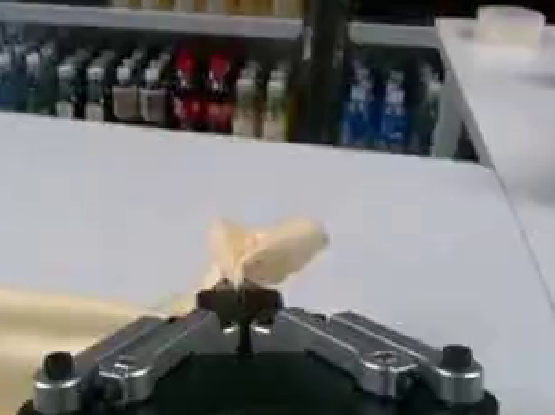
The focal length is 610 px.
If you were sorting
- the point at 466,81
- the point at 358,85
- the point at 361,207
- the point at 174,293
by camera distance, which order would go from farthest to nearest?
1. the point at 358,85
2. the point at 466,81
3. the point at 361,207
4. the point at 174,293

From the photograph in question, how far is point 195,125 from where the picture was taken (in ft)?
4.588

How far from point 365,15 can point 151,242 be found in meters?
0.959

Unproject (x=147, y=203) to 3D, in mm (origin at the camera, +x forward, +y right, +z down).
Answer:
(487, -106, -3)

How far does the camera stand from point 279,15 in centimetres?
127.5

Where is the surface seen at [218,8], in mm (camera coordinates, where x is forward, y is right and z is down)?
(1282, -128, -430)

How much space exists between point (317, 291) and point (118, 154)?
25.2 centimetres

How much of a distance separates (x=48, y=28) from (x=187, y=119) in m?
0.514

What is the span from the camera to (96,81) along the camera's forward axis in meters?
1.380

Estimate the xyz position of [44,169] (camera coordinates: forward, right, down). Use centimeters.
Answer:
(52.3, -20.8, -3.4)

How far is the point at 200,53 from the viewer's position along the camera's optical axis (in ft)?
4.685

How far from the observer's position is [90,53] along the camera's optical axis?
148.3 centimetres

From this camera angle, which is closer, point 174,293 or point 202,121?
point 174,293

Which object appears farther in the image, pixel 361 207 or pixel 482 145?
pixel 482 145

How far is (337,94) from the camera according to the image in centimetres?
128.6

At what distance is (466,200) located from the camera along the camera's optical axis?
0.531 metres

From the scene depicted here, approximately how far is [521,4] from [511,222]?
91.9cm

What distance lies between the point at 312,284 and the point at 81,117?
1165mm

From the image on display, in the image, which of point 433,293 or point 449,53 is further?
point 449,53

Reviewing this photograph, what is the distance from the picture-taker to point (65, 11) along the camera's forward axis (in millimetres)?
1274

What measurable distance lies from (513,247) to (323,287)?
15.9 cm

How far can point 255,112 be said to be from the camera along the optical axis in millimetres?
1390

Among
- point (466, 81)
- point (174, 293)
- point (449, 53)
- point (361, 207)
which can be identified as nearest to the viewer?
point (174, 293)
